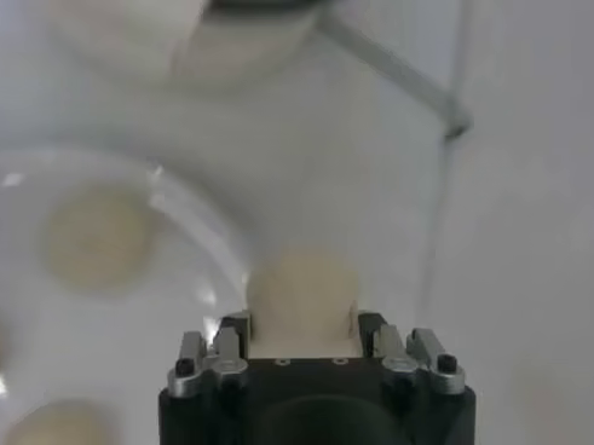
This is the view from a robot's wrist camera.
the spot at pixel <283, 155> camera depth	38.8 centimetres
less depth (the spot at pixel <430, 299> vs the spot at pixel <592, 290>)	the spot at pixel <430, 299>
depth of the spot at pixel <430, 394>	14.5 centimetres
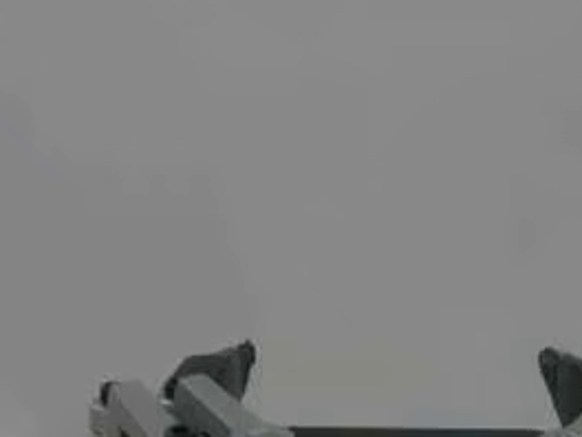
the spot at pixel <554, 316> camera depth	61.1 centimetres
depth of the spot at pixel <7, 387>	69.9 centimetres
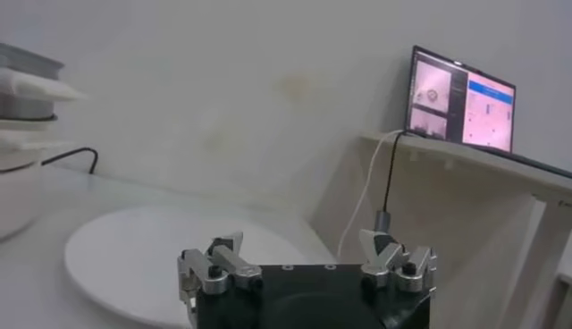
the spot at pixel <121, 104> camera depth	66.5 centimetres
depth of the spot at pixel <545, 58>	92.1 centimetres
